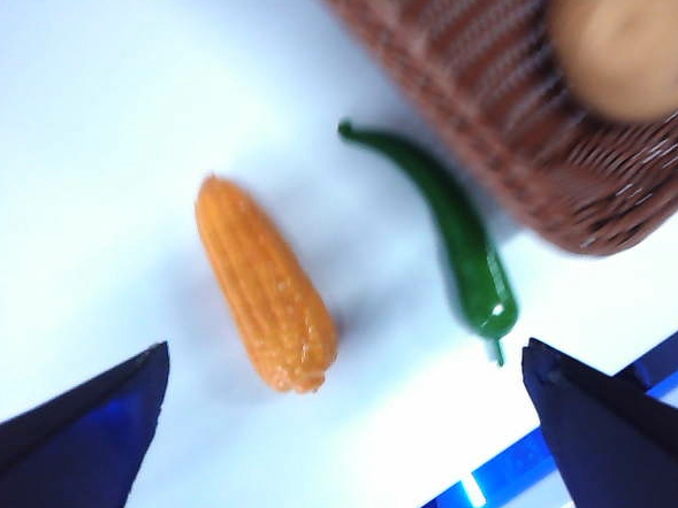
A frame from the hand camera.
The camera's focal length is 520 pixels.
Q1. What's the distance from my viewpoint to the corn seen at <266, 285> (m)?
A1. approx. 0.285 metres

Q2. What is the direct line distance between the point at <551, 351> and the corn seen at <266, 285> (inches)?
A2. approx. 8.0 inches

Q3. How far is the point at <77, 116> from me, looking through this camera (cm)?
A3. approx. 35.1 centimetres

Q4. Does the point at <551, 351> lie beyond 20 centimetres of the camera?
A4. no

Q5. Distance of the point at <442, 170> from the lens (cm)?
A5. approx. 30.7 centimetres

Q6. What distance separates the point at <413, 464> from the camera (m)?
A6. approx. 0.309 metres

